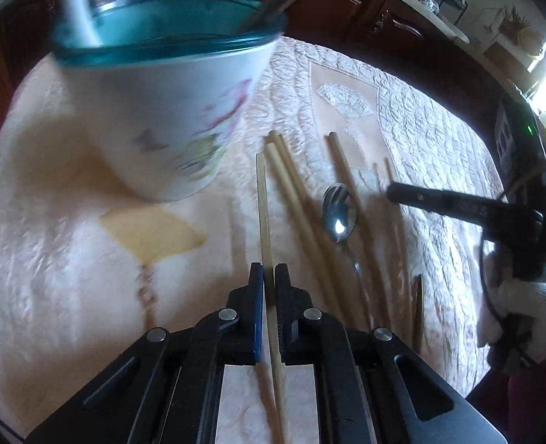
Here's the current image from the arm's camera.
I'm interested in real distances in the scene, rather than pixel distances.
I'm wondering how far the spot at pixel [232, 410] is from the spot at pixel [406, 213]. Roughly is fine. -> about 228 mm
What's the length of the vector from the spot at pixel [165, 250] to the spot at pixel [167, 286]? Roughly is fine. -> about 23 mm
Checking: how far is the spot at pixel [159, 240] from the spot at pixel [329, 40]? Roughly is fine. -> about 897 mm
How far is the spot at pixel [329, 40] beyond the spot at pixel [159, 240] as seen from the camera? Roughly is fine. -> about 503 mm
is the spot at pixel [165, 250] closer than 290 mm to the camera
Return a boolean. -> true
I'd like to know which is nearer the camera: the spot at pixel [406, 213] or the spot at pixel [130, 315]. -> the spot at pixel [130, 315]
Taking 90 mm as the threshold, is the spot at pixel [167, 286] beyond it from the camera? Return a boolean. -> true
